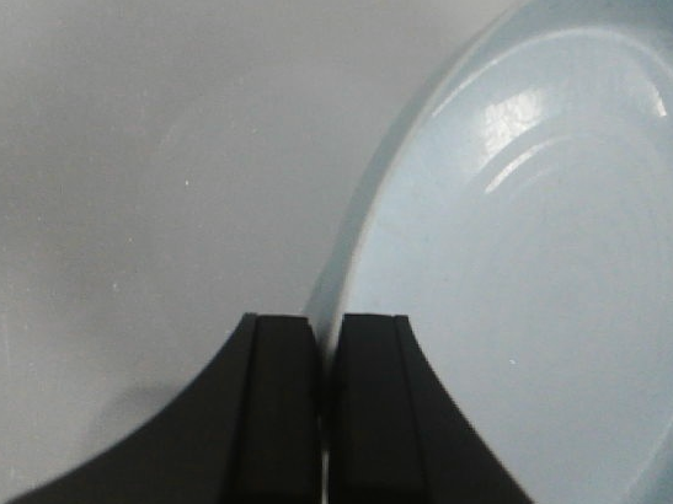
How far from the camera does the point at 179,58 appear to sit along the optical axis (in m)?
0.194

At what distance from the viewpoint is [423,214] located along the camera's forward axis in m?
0.137

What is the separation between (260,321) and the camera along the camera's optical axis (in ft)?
0.361

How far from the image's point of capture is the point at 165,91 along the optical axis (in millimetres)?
193

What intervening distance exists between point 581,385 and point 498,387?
0.033 metres

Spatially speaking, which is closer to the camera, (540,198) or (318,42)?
(540,198)

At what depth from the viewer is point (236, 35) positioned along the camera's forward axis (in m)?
0.202

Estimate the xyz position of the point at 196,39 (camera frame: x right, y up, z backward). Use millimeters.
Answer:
(-46, 70, -196)

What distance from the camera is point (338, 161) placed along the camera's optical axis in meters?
0.225

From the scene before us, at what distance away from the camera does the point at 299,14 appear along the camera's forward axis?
0.211 meters

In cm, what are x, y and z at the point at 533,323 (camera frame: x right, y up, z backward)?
(5.2, -1.9, -16.3)

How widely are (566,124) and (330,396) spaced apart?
0.096m

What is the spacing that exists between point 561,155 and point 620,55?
0.097 ft

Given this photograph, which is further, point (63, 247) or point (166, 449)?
point (63, 247)

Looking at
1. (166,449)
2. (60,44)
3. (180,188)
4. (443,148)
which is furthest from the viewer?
(180,188)

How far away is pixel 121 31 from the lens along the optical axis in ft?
0.608

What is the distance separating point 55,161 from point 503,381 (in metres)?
0.144

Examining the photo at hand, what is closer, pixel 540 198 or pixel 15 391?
pixel 540 198

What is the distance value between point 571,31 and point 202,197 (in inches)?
4.81

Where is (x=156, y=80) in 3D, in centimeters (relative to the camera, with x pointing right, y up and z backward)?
(-5.8, 5.5, -19.2)

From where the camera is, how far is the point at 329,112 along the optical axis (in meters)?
0.221

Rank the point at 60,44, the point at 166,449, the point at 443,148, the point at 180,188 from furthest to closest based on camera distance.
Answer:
the point at 180,188
the point at 60,44
the point at 443,148
the point at 166,449

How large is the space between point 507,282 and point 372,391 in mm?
75
